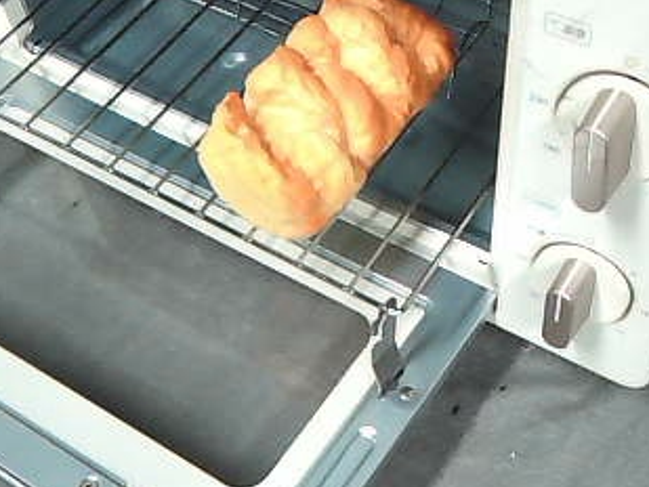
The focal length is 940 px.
the bread seen at 290,150 longest visible dimension - 10.0 cm
grip width for the bread seen at 290,150 - 5.3 cm
the bread seen at 290,150 depth estimate - 32.6 cm
